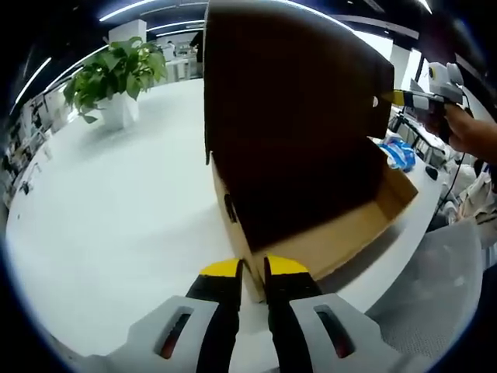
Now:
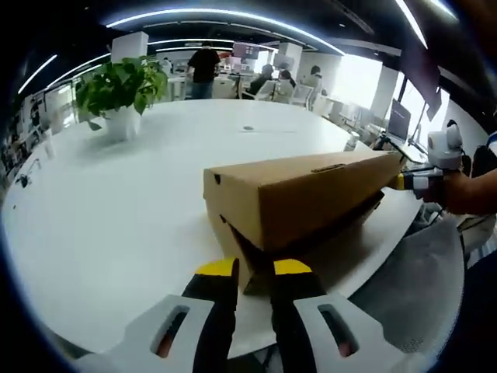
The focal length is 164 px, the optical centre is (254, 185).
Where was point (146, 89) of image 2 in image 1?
[141, 72]
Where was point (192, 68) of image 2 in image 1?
[195, 49]
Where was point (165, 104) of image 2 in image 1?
[164, 86]
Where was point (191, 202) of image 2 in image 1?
[197, 197]
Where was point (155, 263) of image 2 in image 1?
[160, 275]
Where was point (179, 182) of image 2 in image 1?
[182, 172]
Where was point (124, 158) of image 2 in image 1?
[122, 150]
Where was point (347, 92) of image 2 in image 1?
hidden
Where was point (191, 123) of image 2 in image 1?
[195, 103]
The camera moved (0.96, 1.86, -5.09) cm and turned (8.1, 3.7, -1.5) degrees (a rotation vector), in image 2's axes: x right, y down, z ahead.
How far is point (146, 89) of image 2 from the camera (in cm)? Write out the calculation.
In image 1: (141, 72)
Lens distortion: too large to triangulate
Estimated depth ~ 38.8 cm
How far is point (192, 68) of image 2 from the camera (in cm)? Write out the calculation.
In image 1: (195, 49)
Lens distortion: too large to triangulate
Estimated depth ~ 213.5 cm
